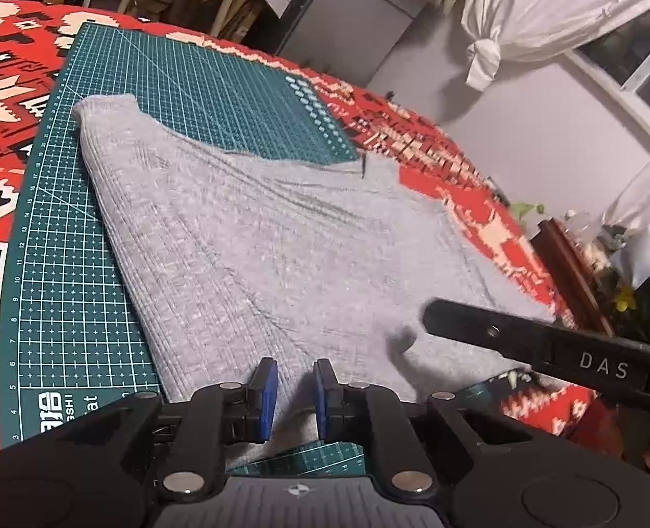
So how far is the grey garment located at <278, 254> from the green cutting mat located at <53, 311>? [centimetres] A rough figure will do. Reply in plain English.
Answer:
The direct distance between the grey garment located at <278, 254> and the green cutting mat located at <53, 311> works out to 12 cm.
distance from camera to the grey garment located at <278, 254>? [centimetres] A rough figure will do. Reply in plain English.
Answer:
From where the picture was taken, the grey garment located at <278, 254> is about 21 cm away.
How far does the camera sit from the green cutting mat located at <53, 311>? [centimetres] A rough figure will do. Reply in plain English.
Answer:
The green cutting mat located at <53, 311> sits 13 cm from the camera.
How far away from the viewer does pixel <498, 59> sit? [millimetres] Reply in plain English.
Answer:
From the lens, pixel <498, 59> is about 1196 mm away.
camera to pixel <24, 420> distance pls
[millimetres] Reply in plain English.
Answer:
Looking through the camera, pixel <24, 420> is about 100 mm away.
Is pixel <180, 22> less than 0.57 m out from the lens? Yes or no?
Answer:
No.
